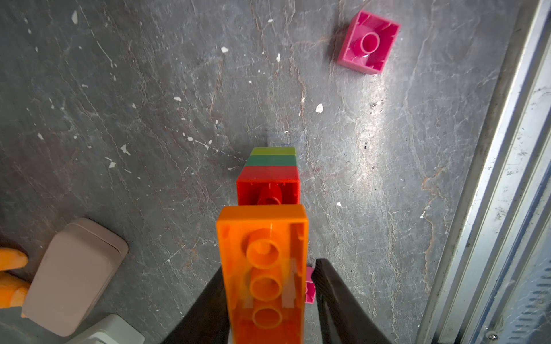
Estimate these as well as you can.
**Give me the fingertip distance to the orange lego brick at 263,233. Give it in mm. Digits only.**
42

